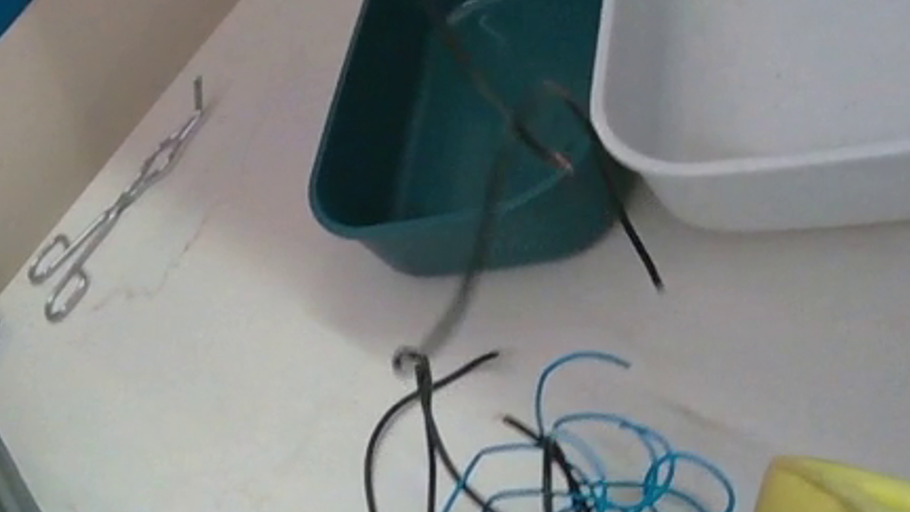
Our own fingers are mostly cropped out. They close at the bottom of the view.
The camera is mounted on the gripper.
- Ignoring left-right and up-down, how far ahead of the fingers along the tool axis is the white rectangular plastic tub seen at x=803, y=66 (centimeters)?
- 30.6 centimeters
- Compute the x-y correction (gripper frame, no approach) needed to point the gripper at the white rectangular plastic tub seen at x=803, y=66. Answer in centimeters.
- Right 21.6 centimeters, then down 4.4 centimeters
